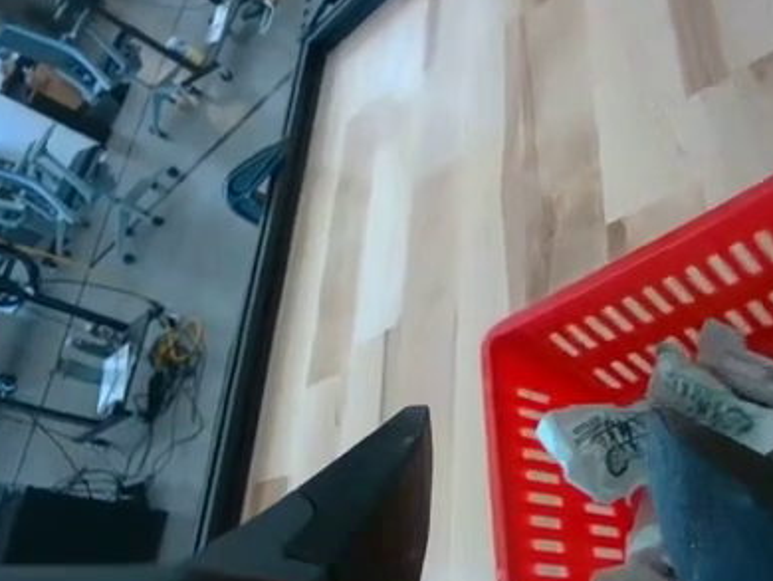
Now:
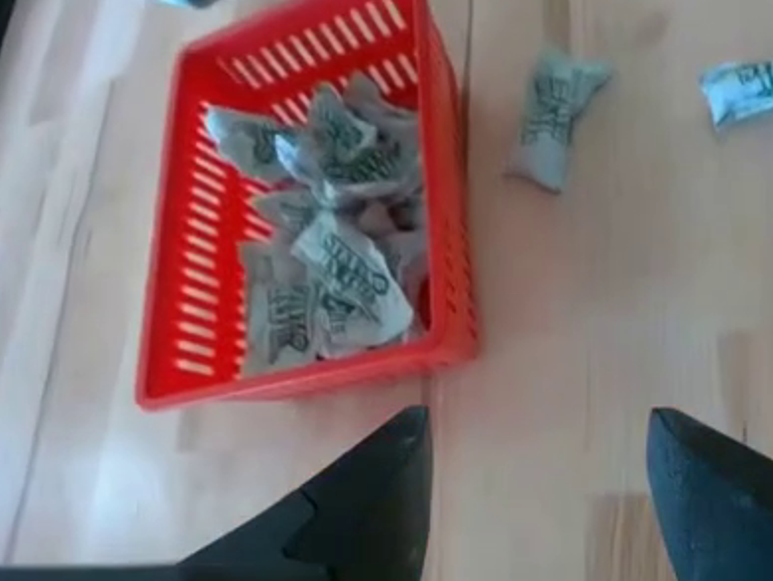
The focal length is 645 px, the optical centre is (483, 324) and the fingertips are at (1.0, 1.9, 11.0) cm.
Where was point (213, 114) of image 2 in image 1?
[547, 424]
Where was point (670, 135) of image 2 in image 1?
out of view
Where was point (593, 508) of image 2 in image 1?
out of view
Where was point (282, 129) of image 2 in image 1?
[627, 416]
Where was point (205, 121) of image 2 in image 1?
[533, 427]
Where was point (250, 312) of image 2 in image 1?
out of view
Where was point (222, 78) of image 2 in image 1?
[539, 354]
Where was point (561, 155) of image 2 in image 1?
out of view
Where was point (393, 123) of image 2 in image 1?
out of view
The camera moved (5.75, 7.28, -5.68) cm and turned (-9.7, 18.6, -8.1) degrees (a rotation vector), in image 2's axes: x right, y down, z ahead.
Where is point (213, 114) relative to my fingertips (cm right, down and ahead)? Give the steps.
Match in image 1: (547, 424)
Lens distortion: small
Without the rotation = (547, 424) rotated by (9.7, -18.6, 8.1) degrees = (328, 307)
Parallax in y = 307 - 114 = 193 px
Pixels from centre = 307 - 324 = -17 px
Depth = (focal length * move down - pixels from centre * move ahead) / parallax = (645 * 7.28 - (-17) * (-5.68)) / 193 = (4695.6 - 96.56) / 193 = 4599.04 / 193 = 23.8 cm
Right of the camera = (x - centre x) * depth / focal length = (213 - 483) * 23.8 / 645 = -10.0 cm
Down from the camera = (y - centre y) * depth / focal length = (114 - 324) * 23.8 / 645 = -7.7 cm
From the fingertips = (right, down, depth) - fingertips = (-10.0, -7.7, 23.8) - (1.0, 1.9, 11.0) = (-11.0, -9.6, 12.8) cm
Is that point where the fingertips would close? no
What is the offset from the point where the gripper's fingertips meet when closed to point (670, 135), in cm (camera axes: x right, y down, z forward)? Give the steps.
Match in image 1: out of view, so can't triangulate
Depth by eye ≈ 22.9 cm
Right of the camera = (x - centre x) * depth / focal length = (670 - 483) * 22.9 / 645 = 6.6 cm
Down from the camera = (y - centre y) * depth / focal length = (135 - 324) * 22.9 / 645 = -6.7 cm
From the fingertips = (right, down, depth) - fingertips = (6.6, -6.7, 22.9) - (1.0, 1.9, 11.0) = (5.6, -8.6, 11.9) cm
Is that point where the fingertips would close? no
